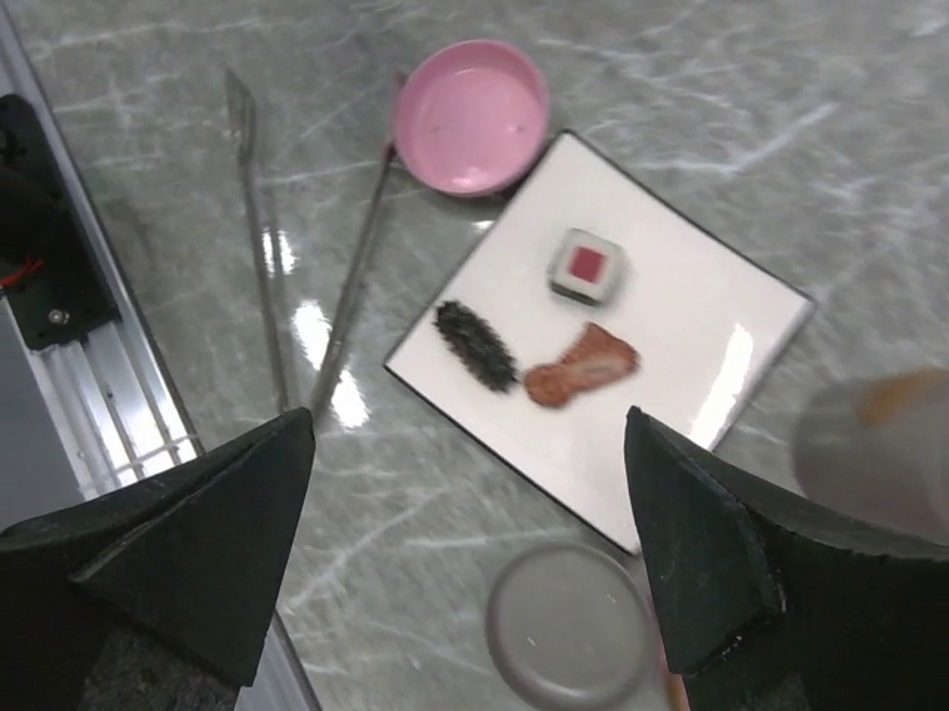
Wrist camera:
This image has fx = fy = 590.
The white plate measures 21.3 centimetres across.
